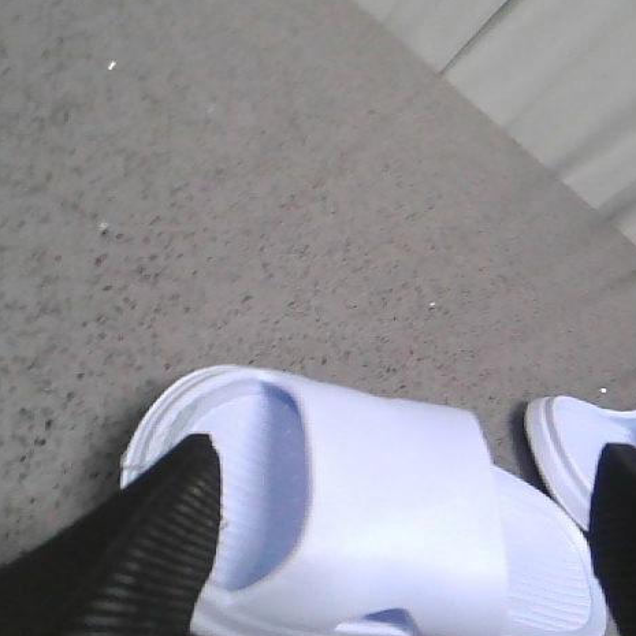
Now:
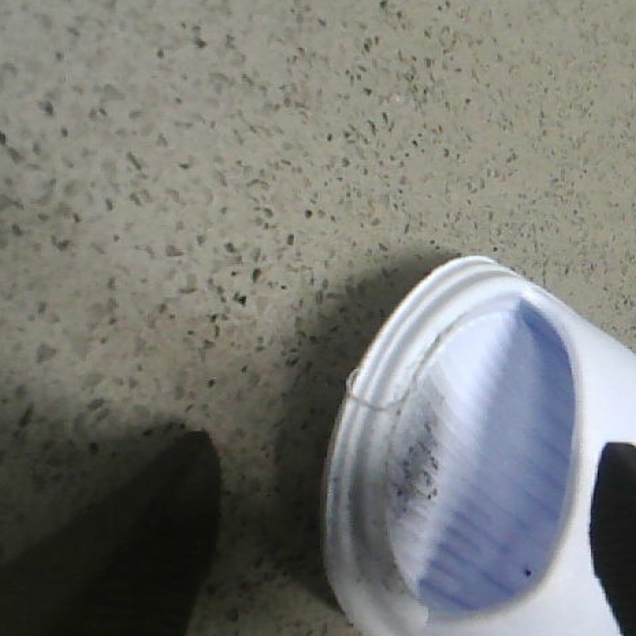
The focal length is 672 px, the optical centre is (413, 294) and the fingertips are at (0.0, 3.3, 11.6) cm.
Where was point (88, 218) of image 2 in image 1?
out of view
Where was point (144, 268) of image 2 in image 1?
out of view
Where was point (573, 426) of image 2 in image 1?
[307, 444]
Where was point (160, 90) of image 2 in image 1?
out of view
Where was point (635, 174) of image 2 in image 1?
[365, 281]
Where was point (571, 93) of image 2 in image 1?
[285, 244]
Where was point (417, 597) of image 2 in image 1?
[222, 584]
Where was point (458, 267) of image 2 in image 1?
[198, 374]
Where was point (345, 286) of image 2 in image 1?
[125, 415]
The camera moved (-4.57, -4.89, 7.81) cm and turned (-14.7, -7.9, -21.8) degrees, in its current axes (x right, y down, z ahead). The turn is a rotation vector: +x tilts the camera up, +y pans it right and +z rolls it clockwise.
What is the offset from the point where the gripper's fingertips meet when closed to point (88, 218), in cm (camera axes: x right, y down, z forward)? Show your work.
Match in image 1: out of view, so can't triangulate
Estimated depth ≈ 11.8 cm
Right of the camera = (x − centre x) × depth ÷ focal length = (88 − 413) × 11.8 ÷ 672 = -5.7 cm
Down from the camera = (y − centre y) × depth ÷ focal length = (218 − 294) × 11.8 ÷ 672 = -1.3 cm
Offset = (right, down, depth) − fingertips = (-5.7, -1.3, 11.8) − (0.0, 3.3, 11.6) = (-5.7, -4.6, 0.2) cm
Would the fingertips close on that exact spot? no
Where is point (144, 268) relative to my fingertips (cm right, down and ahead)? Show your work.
Match in image 1: out of view, so can't triangulate
Estimated depth ≈ 12.5 cm
Right of the camera = (x − centre x) × depth ÷ focal length = (144 − 413) × 12.5 ÷ 672 = -5.0 cm
Down from the camera = (y − centre y) × depth ÷ focal length = (268 − 294) × 12.5 ÷ 672 = -0.5 cm
Offset = (right, down, depth) − fingertips = (-5.0, -0.5, 12.5) − (0.0, 3.3, 11.6) = (-5.0, -3.8, 0.9) cm
Would the fingertips close on that exact spot? no
